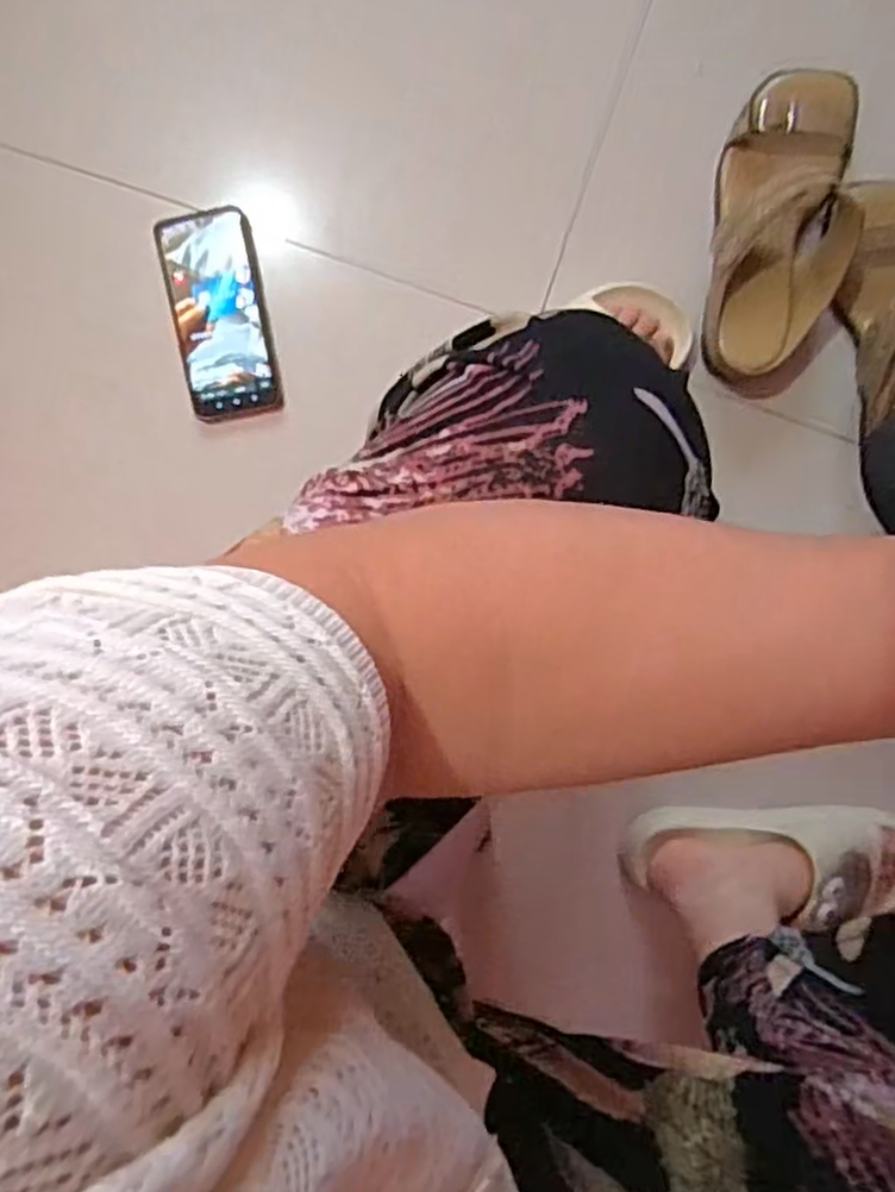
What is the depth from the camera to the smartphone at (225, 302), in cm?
71.8
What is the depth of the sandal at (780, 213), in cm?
65.2
